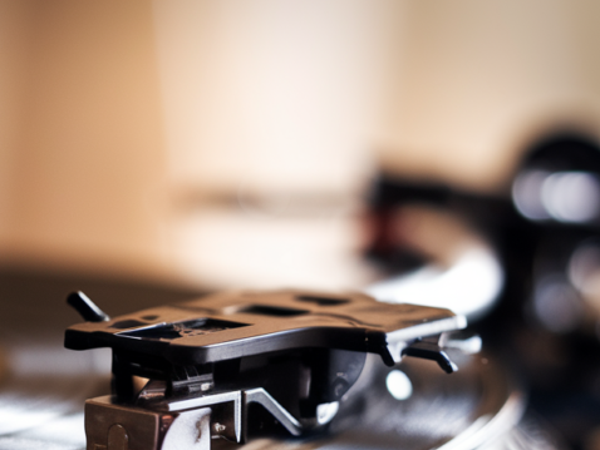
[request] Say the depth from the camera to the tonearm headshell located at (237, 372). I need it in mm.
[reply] 202 mm
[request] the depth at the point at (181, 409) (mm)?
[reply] 189 mm
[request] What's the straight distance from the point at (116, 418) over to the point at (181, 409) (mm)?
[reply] 8 mm
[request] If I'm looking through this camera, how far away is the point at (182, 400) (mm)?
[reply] 190 mm
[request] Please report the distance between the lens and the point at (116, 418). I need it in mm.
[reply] 192 mm
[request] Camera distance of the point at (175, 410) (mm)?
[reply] 189 mm
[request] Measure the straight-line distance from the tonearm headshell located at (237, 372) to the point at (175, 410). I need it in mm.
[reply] 16 mm
